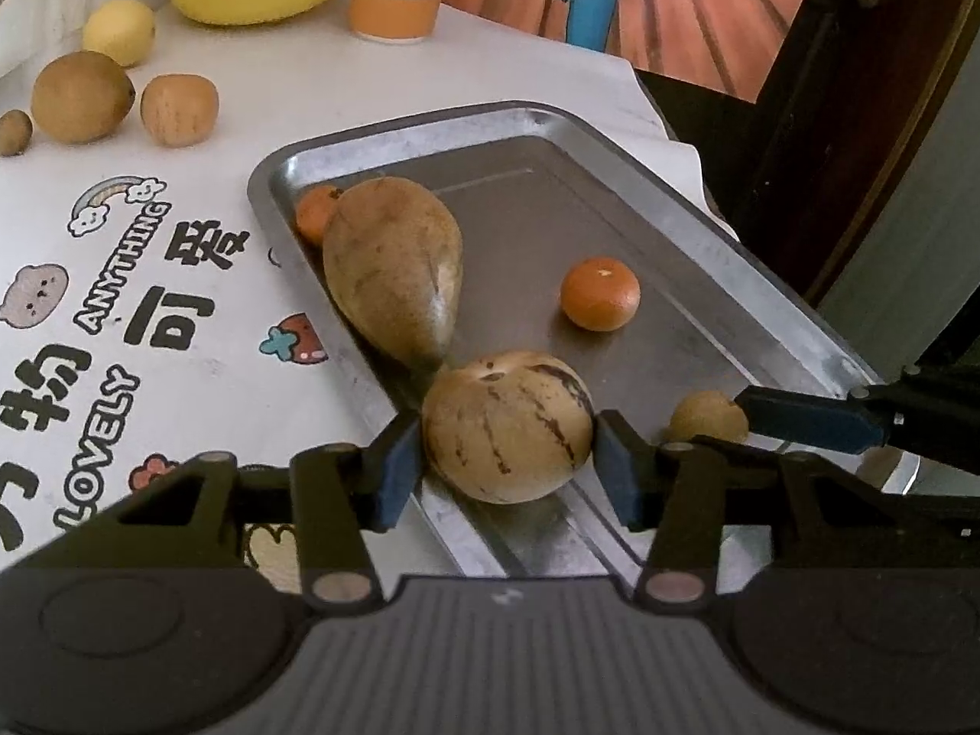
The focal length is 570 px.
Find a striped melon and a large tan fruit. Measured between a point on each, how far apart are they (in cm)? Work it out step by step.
Striped melon: at (508, 424), depth ~ 13.8 cm
Large tan fruit: at (394, 275), depth ~ 18.6 cm
Offset in the image plane ~ 5.4 cm
Depth offset = 18.6 - 13.8 = 4.8 cm
Total distance = sqrt(offset in the image plane**2 + depth offset**2) = sqrt(5.4**2 + 4.8**2) = 7.2 cm
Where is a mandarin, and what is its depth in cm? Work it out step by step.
Pixel: (600, 292)
Opposite edges: (560, 289), (640, 298)
Apparent size = sqrt((640 - 560)**2 + (298 - 289)**2) = 81 px
Real size ~ 3.3 cm
Depth = focal length * real size / apparent size = 570 * 3.3 / 81 = 23.2 cm
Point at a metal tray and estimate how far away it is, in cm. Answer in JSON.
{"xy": [657, 206], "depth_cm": 30.3}
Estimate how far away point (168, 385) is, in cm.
17.1
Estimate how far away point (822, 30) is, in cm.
77.9
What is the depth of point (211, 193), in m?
0.252
